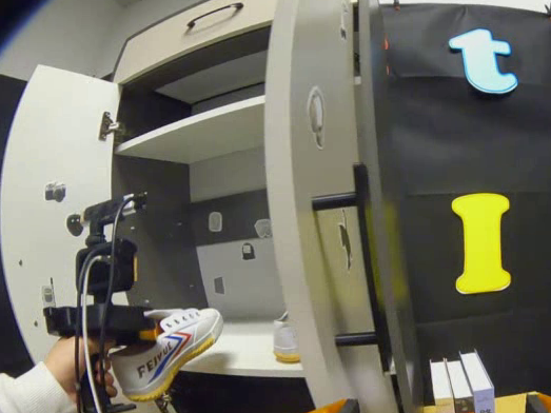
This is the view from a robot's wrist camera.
**Question:** How do the point at <160, 237> and the point at <281, 66> compare, which is closer to the camera?
**Answer:** Comparing how far the point at <160, 237> and the point at <281, 66> are from the camera, the nearer is the point at <281, 66>.

**Question:** Say the depth of the point at <543, 283>. A rough figure will do.
**Answer:** The picture puts the point at <543, 283> at a depth of 74 centimetres.

**Question:** Tell me the distance from the viewpoint to the point at <498, 306>. A rough figure will do.
**Answer:** Relative to the camera, the point at <498, 306> sits at a depth of 79 centimetres.

